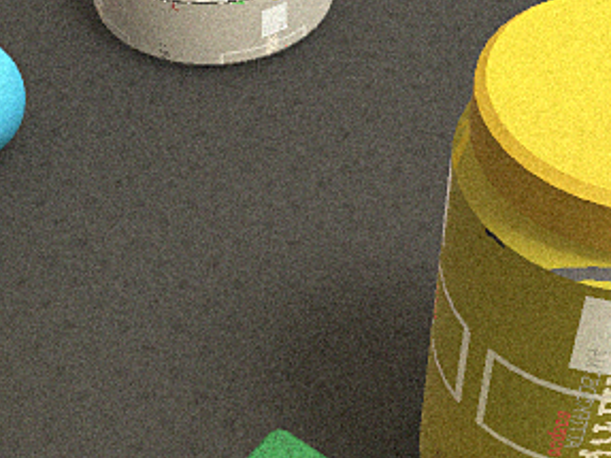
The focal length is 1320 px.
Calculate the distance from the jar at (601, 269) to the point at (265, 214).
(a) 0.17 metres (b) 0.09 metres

(a)

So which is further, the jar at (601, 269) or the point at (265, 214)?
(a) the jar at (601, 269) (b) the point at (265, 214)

(b)

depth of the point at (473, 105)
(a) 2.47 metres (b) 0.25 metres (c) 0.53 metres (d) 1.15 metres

(b)

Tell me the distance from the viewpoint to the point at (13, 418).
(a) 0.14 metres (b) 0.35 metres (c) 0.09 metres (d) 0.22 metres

(b)

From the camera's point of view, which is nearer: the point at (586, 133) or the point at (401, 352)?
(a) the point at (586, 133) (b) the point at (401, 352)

(a)

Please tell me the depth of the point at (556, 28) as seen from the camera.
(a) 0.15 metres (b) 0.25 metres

(b)

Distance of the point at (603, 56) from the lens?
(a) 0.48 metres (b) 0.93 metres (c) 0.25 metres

(c)

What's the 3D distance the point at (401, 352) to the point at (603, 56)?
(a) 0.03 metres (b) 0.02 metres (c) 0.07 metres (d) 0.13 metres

(d)

